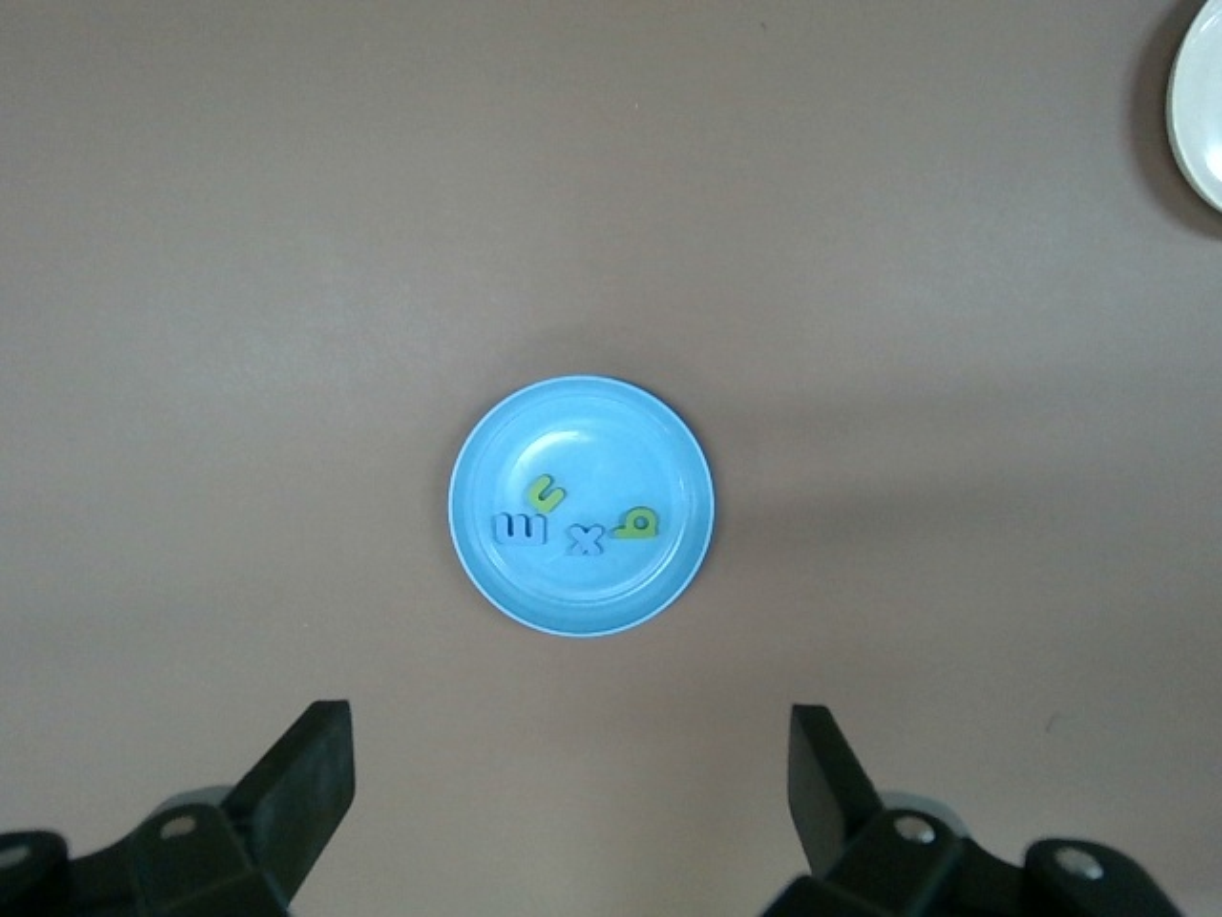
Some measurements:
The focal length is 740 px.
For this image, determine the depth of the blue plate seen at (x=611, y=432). Around 57.0 cm.
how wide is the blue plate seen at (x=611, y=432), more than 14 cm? Yes.
